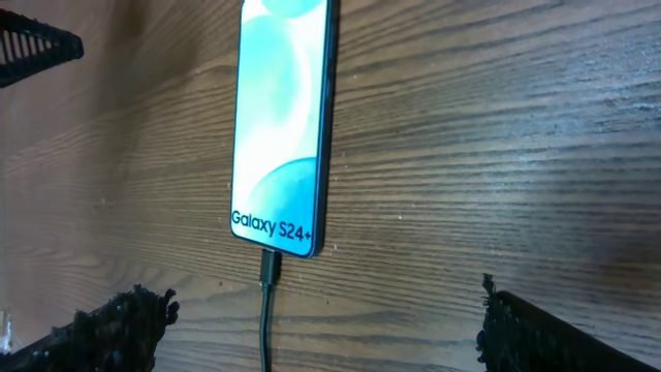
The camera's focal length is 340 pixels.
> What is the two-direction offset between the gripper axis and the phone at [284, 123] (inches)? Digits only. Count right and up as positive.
(-1.0, 0.8)
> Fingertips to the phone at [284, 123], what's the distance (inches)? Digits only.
5.0
